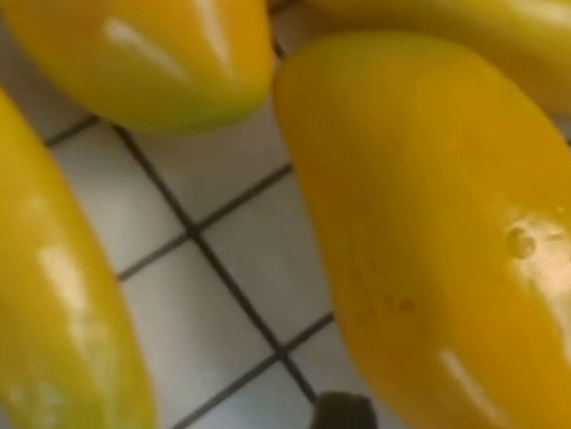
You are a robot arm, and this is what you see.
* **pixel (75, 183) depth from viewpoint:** 9.7 in
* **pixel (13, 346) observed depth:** 8.0 in
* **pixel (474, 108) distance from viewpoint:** 8.3 in
